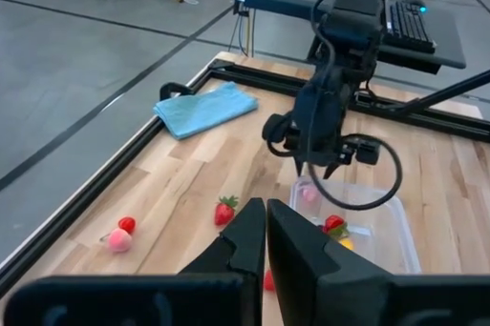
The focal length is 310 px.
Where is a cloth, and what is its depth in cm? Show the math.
Pixel: (191, 112)
Edge pixels: (164, 122), (250, 96)
Apparent size = √((250 − 164)² + (122 − 96)²) = 90 px
True size ≈ 19.8 cm
Distance = focal length × true size ÷ apparent size = 310 × 19.8 ÷ 90 = 68.2 cm
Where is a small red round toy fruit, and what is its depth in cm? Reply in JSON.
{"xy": [127, 221], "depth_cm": 42.3}
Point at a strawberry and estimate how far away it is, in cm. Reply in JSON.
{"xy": [225, 208], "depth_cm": 45.8}
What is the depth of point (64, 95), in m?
2.17
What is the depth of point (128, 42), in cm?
283.3
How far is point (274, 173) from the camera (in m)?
0.54
